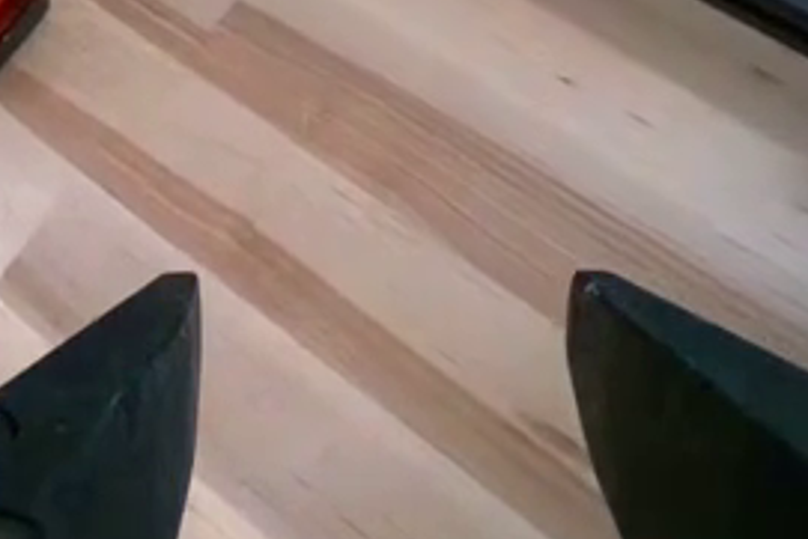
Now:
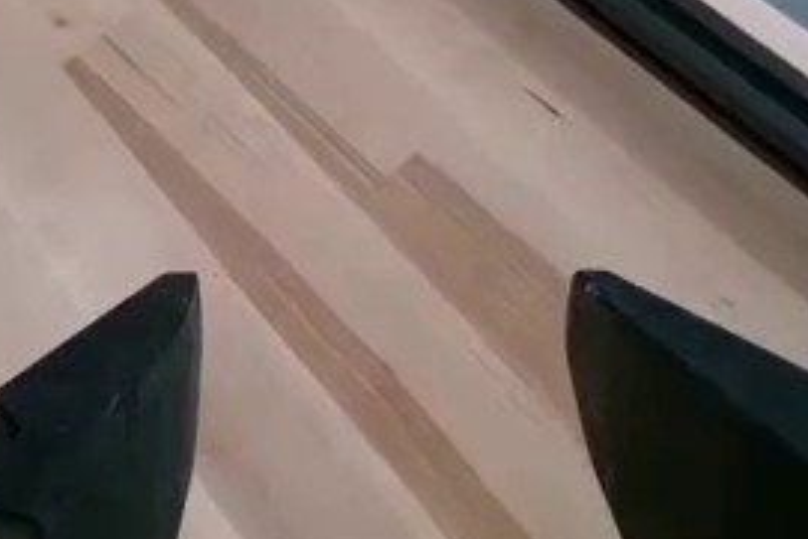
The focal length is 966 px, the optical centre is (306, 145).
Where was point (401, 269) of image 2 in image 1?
[241, 119]
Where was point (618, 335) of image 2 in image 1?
on the gripper
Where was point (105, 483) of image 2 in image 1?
on the gripper
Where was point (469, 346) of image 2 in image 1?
[322, 181]
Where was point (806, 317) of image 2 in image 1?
[642, 78]
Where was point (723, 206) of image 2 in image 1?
out of view
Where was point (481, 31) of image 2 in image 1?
out of view
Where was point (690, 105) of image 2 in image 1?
out of view
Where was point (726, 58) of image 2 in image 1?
out of view
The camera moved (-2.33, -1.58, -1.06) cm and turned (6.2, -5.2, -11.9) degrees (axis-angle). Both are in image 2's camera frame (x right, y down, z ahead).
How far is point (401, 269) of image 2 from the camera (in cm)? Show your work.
Match in image 1: (241, 119)
Lens distortion: small
Without the rotation = (241, 119) rotated by (-6.2, 5.2, 11.9) degrees = (324, 219)
Parallax in x = 324 - 401 = -77 px
Pixels from centre = 324 - 306 = 18 px
Depth = (focal length * move right - pixels from centre * move ahead) / parallax = (966 * (-2.33) - 18 * (-1.06)) / (-77) = (-2250.78 - (-19.08)) / (-77) = -2231.7 / (-77) = 29.0 cm
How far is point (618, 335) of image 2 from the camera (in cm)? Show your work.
Match in image 1: it moves with the camera, so can't triangulate
Depth: about 9.0 cm
